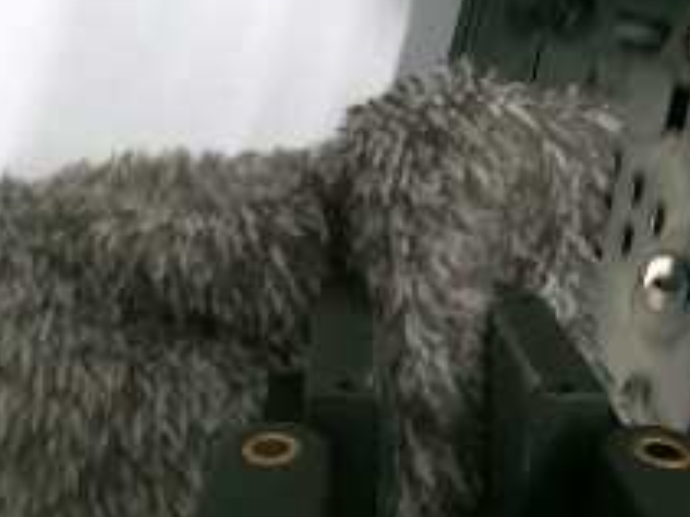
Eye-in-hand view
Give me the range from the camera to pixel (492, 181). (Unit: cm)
10 cm
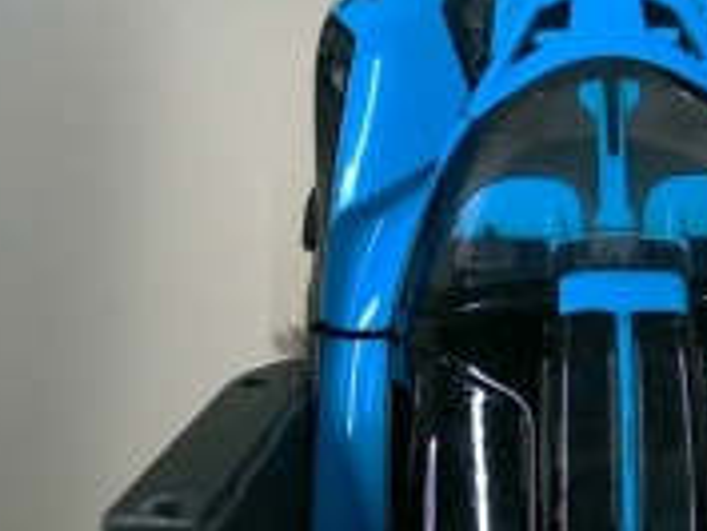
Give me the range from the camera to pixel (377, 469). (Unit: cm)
7 cm
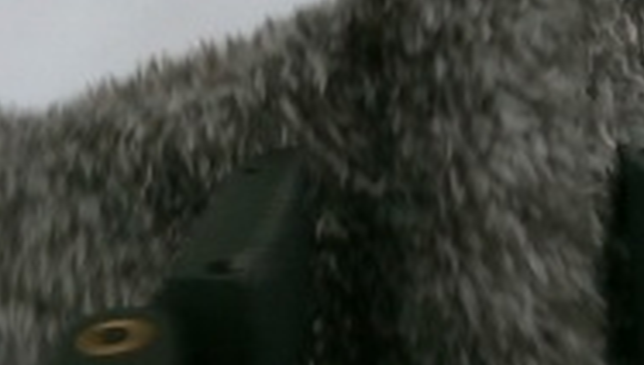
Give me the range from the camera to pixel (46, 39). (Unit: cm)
17 cm
